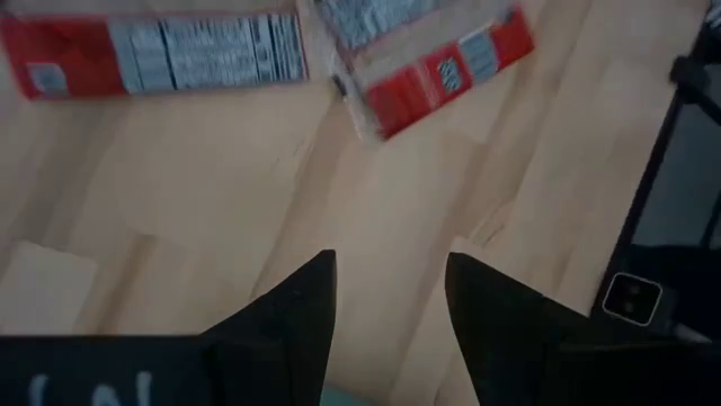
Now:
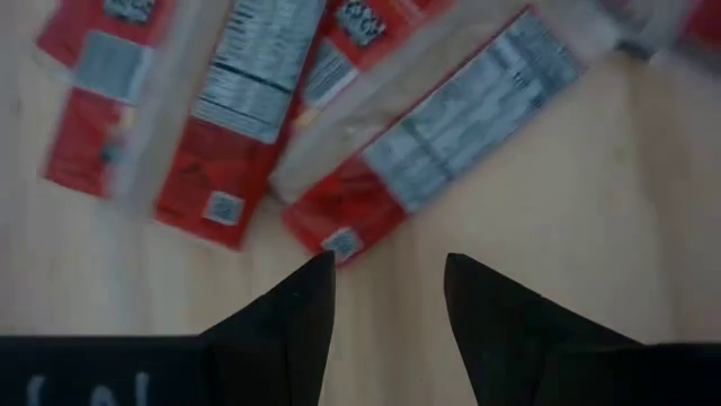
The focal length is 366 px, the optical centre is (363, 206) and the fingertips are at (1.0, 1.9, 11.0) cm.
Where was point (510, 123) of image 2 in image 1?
[239, 78]
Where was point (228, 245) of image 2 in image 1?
out of view
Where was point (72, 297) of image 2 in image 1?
out of view
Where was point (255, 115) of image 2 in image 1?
out of view
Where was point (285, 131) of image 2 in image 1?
out of view
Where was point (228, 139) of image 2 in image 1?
out of view
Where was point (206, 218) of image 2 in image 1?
out of view
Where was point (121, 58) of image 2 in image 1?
out of view
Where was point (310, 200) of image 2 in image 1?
[35, 25]
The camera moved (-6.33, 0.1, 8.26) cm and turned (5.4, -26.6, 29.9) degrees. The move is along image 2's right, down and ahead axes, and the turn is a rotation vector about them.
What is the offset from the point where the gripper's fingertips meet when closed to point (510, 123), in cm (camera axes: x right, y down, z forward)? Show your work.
Same point in image 1: (239, 78)
Lens distortion: small
With the camera's turn undone = (239, 78) rotated by (-5.4, 26.6, -29.9) degrees = (373, 152)
Disparity in x = 373 − 510 = -137 px
Pixels from centre = 373 − 363 = 10 px
Depth = (focal length × move right − pixels from centre × move ahead) / disparity = (366 × (-6.33) − 10 × 8.26) / (-137) = (-2316.78 − 82.6) / (-137) = -2399.38 / (-137) = 17.5 cm
Right of the camera = (x − centre x) × depth / focal length = (510 − 363) × 17.5 / 366 = 7.0 cm
Down from the camera = (y − centre y) × depth / focal length = (123 − 206) × 17.5 / 366 = -4.0 cm
Offset = (right, down, depth) − fingertips = (7.0, -4.0, 17.5) − (1.0, 1.9, 11.0) = (6.0, -5.9, 6.5) cm
Would closing now pinch that exact spot? no
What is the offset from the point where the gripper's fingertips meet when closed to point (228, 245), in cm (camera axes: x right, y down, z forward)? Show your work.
Same point in image 1: out of view, so can't triangulate
Depth by eye ≈ 16.0 cm
Right of the camera = (x − centre x) × depth / focal length = (228 − 363) × 16.0 / 366 = -5.9 cm
Down from the camera = (y − centre y) × depth / focal length = (245 − 206) × 16.0 / 366 = 1.7 cm
Offset = (right, down, depth) − fingertips = (-5.9, 1.7, 16.0) − (1.0, 1.9, 11.0) = (-6.9, -0.2, 5.0) cm
Would closing now pinch that exact spot? no
